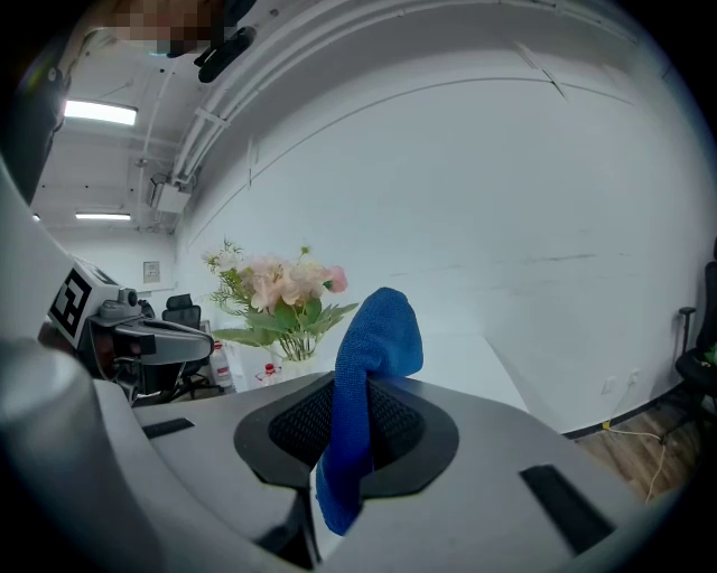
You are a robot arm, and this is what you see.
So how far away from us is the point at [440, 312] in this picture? 72.8 cm.
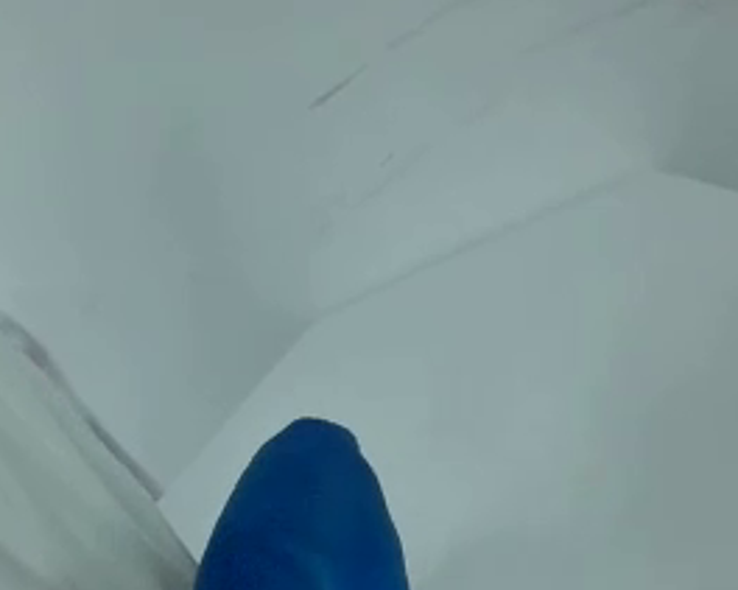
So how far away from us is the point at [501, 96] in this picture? 62.3 cm.
